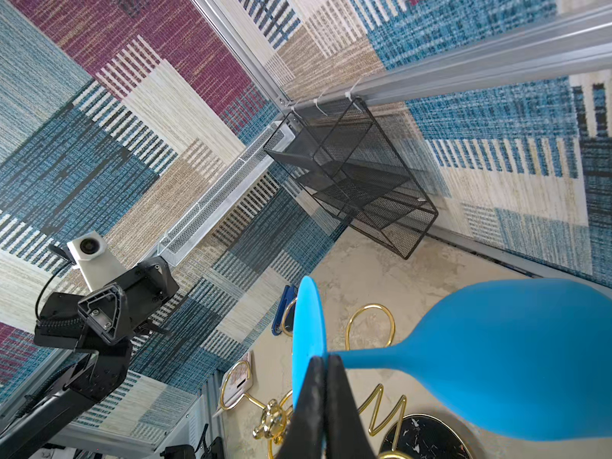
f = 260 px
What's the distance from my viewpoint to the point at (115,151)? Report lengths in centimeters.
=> 65.4
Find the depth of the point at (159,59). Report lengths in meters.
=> 0.638
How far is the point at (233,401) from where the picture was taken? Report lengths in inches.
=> 28.3
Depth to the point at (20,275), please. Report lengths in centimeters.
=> 65.0
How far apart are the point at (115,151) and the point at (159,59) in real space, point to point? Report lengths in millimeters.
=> 232
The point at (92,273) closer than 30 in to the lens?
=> yes
